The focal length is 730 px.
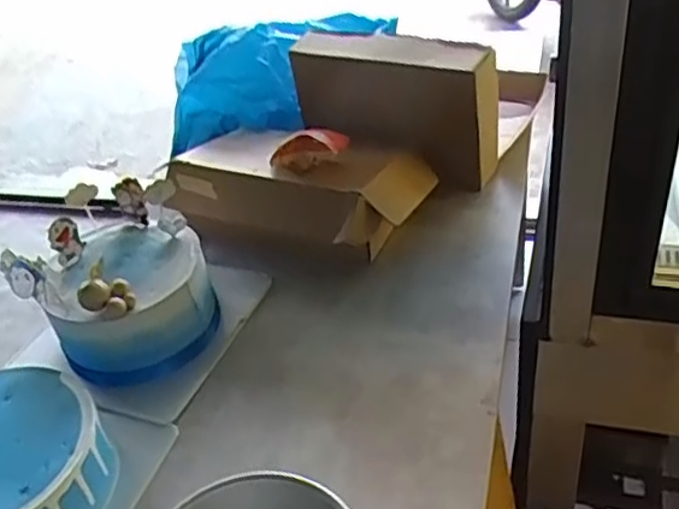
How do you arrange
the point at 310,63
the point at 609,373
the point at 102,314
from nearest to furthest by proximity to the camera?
the point at 102,314
the point at 609,373
the point at 310,63

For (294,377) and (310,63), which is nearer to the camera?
(294,377)

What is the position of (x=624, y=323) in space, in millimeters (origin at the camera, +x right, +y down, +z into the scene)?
(360, 87, 934)

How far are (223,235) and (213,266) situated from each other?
0.153ft

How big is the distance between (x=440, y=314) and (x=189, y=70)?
2.241 feet

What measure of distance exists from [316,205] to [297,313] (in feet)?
0.467

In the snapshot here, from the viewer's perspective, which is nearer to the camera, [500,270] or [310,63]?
[500,270]

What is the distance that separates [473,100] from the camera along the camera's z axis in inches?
41.81

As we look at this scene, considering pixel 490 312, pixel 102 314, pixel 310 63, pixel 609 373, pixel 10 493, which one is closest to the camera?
pixel 10 493

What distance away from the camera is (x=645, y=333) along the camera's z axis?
93.7cm

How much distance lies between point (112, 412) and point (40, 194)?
6.702ft

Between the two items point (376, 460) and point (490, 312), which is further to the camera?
point (490, 312)

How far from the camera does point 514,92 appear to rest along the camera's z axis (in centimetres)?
131.3

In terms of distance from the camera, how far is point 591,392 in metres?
1.045

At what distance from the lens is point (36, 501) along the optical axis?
2.185ft

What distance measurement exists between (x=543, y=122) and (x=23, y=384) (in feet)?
7.156

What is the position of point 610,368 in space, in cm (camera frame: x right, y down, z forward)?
(37.0, 15.6, 100.5)

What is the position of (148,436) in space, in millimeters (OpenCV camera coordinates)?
(-213, 203, 812)

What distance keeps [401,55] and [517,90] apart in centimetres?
35.6

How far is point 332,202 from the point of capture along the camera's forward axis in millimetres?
941

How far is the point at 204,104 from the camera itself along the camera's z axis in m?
1.192

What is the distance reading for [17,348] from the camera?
7.104 ft

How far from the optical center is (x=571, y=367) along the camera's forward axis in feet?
3.356
